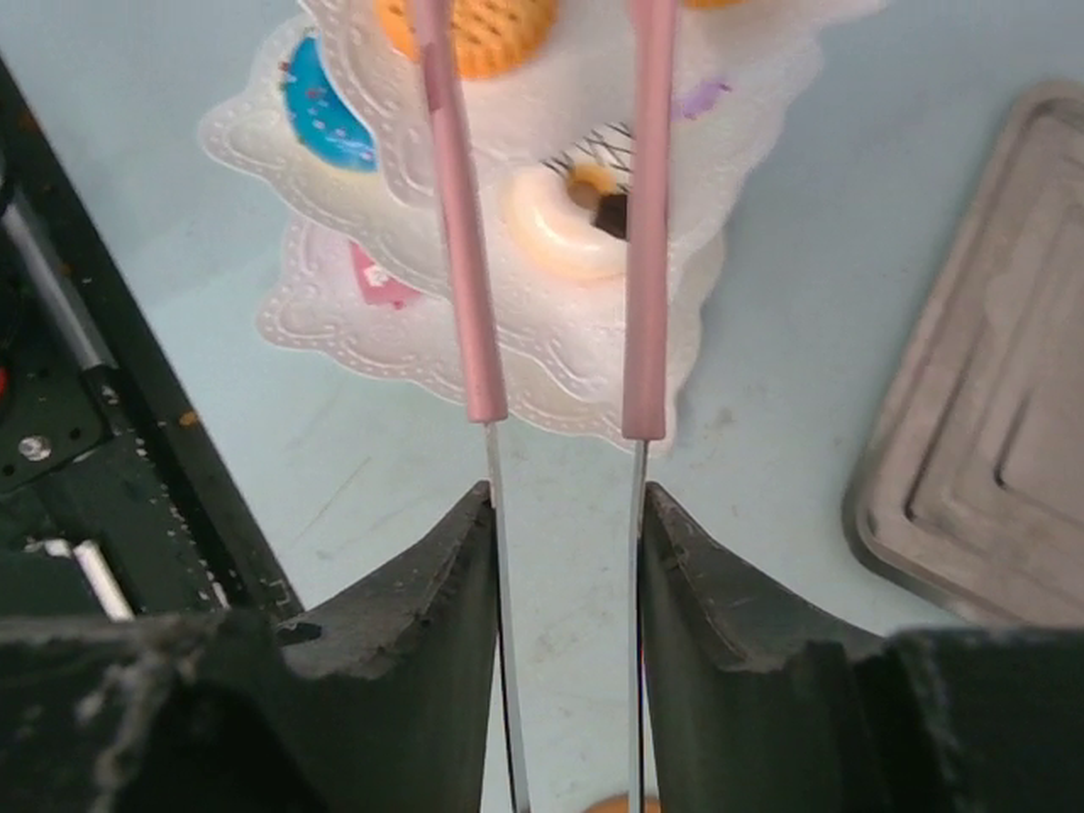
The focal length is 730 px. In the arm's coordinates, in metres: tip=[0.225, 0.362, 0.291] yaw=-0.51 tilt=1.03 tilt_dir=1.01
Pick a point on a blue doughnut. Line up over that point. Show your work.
Blue doughnut: pixel (331, 131)
Where the gripper would land: (538, 505)
Error right in the image ≈ -0.082 m
Error up in the image ≈ 0.143 m
Image right, in the arm's axes = (cos(yaw), sin(yaw)) = (cos(-0.51), sin(-0.51)) = (0.873, -0.488)
Image up, in the arm's axes = (-sin(yaw), cos(yaw)) = (0.488, 0.873)
Move = error right × image right + error up × image up = -0.082 × (0.873, -0.488) + 0.143 × (0.488, 0.873) = (-0.002, 0.165) m
Goal = tip + move = (0.225, 0.362) + (-0.002, 0.165) = (0.223, 0.527) m
Length of the move = √((-0.002)² + 0.165²) = 0.165 m
Lined up before moving (within 0.02 m)? 0.165 ≥ 0.02, so no
